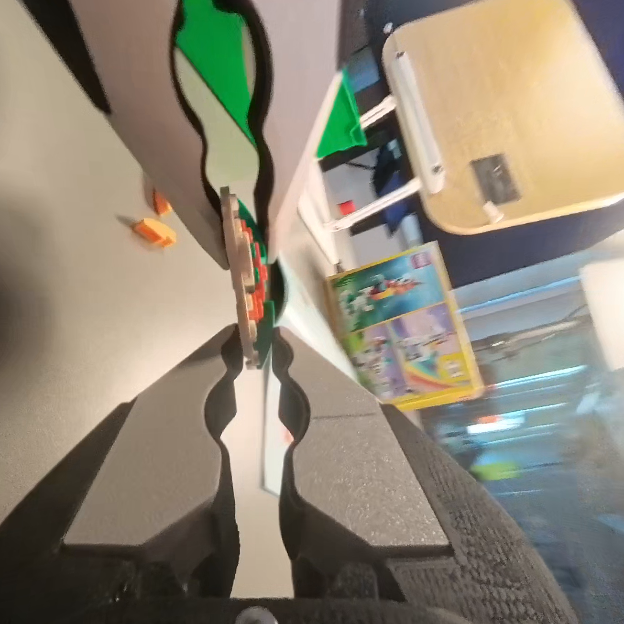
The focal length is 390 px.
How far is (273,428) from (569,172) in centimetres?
47.8

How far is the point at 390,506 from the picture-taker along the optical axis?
0.07 metres

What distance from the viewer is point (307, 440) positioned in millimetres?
82

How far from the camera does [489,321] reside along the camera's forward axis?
5.26m

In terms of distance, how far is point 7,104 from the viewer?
5.61 inches

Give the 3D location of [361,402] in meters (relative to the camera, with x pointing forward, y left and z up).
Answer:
(0.097, -0.011, -0.023)

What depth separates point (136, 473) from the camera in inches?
2.72

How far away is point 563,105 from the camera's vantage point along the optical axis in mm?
561

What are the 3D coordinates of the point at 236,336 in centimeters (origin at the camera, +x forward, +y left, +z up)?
(12.6, 2.6, -0.9)

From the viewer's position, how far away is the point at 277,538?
0.22m

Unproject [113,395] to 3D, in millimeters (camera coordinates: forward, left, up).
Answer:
(142, 81, -34)

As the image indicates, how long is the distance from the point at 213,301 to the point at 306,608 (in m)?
0.21

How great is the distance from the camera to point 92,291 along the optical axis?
15.1 cm

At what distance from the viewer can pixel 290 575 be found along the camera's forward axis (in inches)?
8.71
